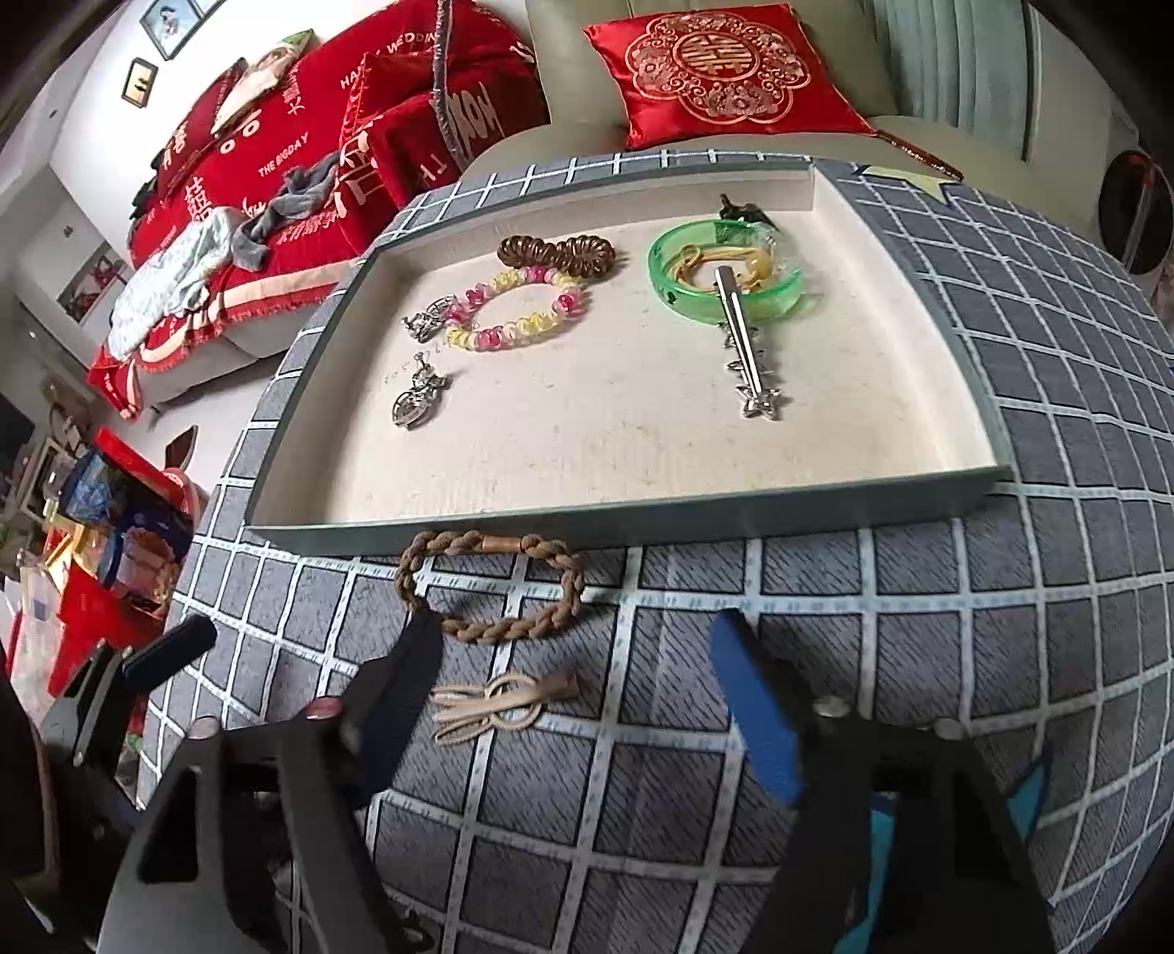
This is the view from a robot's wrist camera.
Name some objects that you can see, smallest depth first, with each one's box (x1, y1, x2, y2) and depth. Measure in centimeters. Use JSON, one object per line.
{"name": "brown braided hair tie", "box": [394, 531, 586, 644], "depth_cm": 12.9}
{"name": "beige hair clip", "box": [430, 673, 578, 746], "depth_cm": 13.1}
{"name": "silver pendant", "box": [715, 266, 780, 420], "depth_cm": 15.0}
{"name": "green bangle", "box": [648, 219, 803, 325], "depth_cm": 16.4}
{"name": "shallow box tray", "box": [246, 161, 1010, 556], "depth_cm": 16.6}
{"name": "yellow hair tie", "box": [666, 244, 773, 294], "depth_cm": 18.9}
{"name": "colorful beaded bracelet", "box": [445, 266, 584, 352], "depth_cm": 19.7}
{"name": "silver pendant", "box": [392, 352, 449, 429], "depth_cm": 19.9}
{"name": "brown spiral hair tie", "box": [497, 236, 558, 268], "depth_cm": 20.5}
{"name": "brown spiral hair tie", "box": [558, 235, 616, 278], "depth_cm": 20.6}
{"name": "brown braided hair tie", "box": [497, 235, 616, 279], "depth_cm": 20.6}
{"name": "silver pendant", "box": [401, 296, 457, 343], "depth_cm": 22.6}

